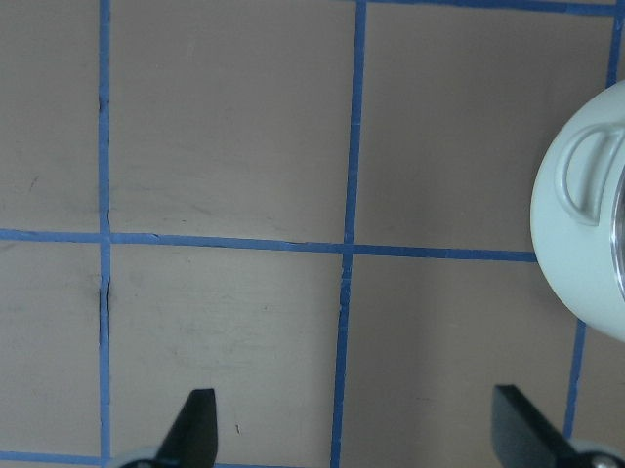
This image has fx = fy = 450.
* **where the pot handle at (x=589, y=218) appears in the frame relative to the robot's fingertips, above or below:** above
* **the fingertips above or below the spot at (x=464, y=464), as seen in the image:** above
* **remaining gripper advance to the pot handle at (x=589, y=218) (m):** 0.18
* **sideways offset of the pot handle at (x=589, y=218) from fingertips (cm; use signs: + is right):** 19
